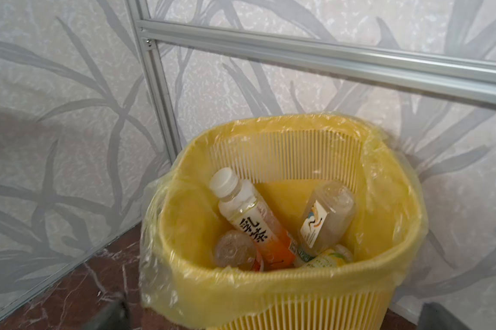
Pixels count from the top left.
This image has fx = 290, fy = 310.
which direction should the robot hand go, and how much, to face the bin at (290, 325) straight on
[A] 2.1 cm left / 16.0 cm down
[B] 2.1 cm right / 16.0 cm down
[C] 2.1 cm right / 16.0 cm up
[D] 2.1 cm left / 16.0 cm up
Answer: B
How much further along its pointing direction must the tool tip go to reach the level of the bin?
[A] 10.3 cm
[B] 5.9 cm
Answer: A
